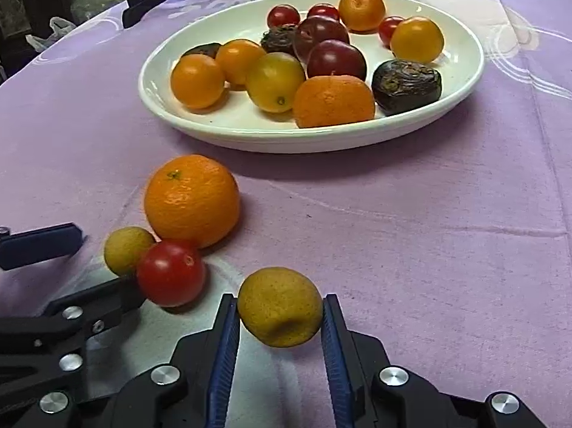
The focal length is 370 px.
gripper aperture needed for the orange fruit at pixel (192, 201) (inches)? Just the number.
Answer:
1.8
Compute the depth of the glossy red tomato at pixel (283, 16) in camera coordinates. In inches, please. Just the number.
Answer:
12.2
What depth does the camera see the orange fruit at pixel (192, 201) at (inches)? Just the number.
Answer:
6.3
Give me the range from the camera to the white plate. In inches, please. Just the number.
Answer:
6.8
